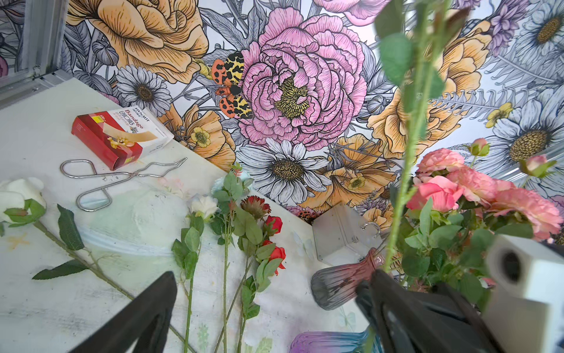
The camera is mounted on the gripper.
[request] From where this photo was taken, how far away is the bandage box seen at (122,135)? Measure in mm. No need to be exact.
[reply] 410 mm
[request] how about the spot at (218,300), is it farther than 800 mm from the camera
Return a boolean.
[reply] false
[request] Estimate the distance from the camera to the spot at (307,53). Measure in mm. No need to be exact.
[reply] 450 mm
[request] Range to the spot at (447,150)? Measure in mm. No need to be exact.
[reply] 389 mm
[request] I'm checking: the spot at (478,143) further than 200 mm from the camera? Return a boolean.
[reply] true
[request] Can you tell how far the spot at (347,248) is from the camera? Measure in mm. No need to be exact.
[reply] 667 mm
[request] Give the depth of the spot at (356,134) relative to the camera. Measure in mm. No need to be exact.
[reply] 586 mm
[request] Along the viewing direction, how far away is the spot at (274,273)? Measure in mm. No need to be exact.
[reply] 543 mm
